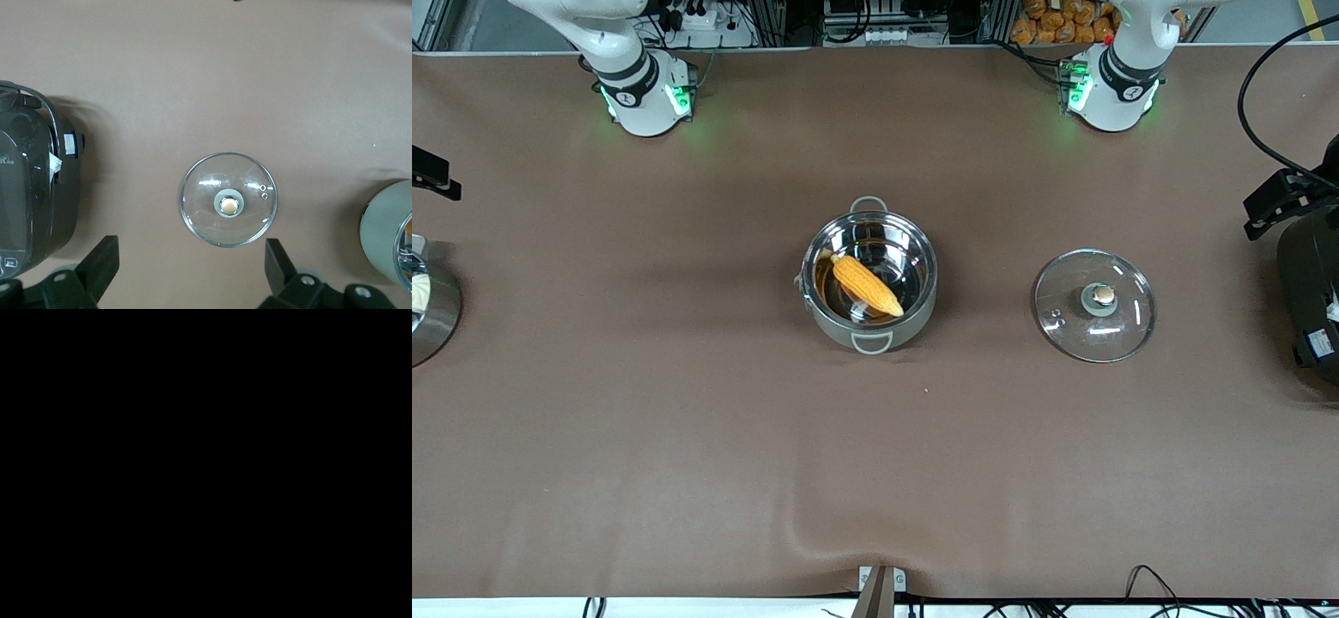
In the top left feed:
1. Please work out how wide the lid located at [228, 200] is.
It measures about 24.0 cm.
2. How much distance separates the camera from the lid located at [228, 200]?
Somewhere near 56.6 cm.
